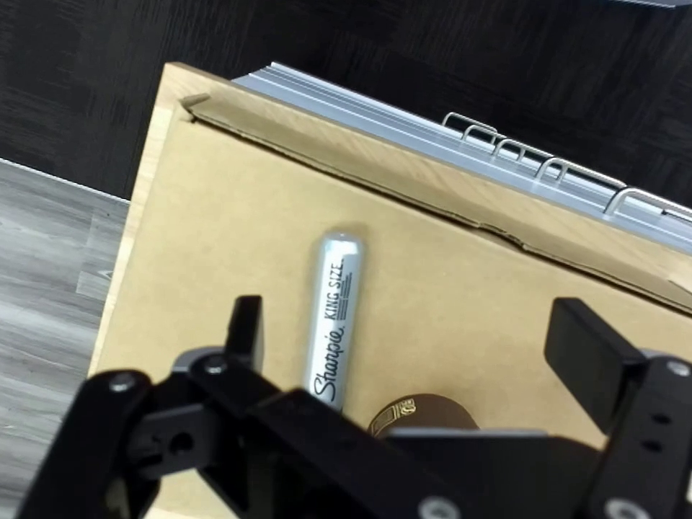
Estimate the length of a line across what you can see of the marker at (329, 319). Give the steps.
Physical span ≈ 2.0 cm
Edges: (312, 317), (353, 323)
Apparent span = √((353 − 312)² + (323 − 317)²) = 41 px
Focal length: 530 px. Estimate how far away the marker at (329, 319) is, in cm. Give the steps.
Depth = focal length × physical span ÷ apparent span = 530 × 2.0 ÷ 41 = 25.9 cm
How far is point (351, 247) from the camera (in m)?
0.24
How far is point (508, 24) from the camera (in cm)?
112.1
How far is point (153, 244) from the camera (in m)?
0.25
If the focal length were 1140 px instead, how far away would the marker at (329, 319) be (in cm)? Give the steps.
Depth = focal length × physical span ÷ apparent span = 1140 × 2.0 ÷ 41 = 55.6 cm
